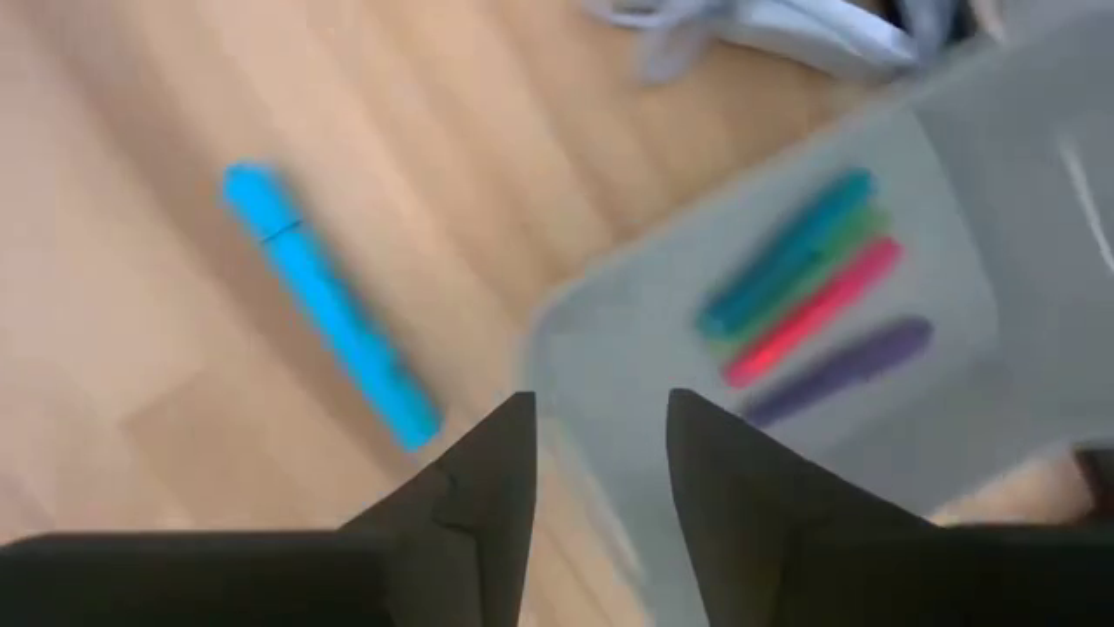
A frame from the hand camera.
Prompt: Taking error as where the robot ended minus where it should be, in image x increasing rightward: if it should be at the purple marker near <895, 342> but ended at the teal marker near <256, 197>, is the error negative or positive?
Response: Negative

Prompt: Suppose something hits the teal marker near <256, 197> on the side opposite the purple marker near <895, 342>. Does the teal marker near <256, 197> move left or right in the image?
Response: Right

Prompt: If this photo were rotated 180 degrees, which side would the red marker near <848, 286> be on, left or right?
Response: Left

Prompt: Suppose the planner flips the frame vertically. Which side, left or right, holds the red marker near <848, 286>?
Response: Right

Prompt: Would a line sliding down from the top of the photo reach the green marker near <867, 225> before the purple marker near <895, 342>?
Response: Yes

